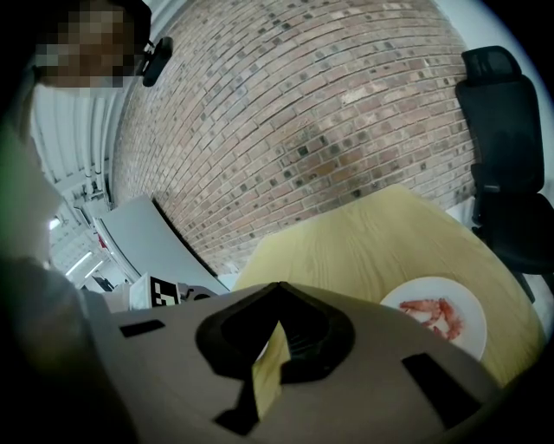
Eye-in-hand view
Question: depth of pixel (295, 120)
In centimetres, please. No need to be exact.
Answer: Somewhere near 50cm.

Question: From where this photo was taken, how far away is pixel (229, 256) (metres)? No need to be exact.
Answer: Roughly 1.09m from the viewpoint.

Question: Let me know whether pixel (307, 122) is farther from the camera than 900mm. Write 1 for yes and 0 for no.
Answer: 0

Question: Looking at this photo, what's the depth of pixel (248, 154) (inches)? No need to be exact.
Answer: Somewhere near 25in.

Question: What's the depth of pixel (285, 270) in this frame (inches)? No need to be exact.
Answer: Around 13in.

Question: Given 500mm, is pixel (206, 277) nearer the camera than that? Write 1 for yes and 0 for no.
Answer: 0

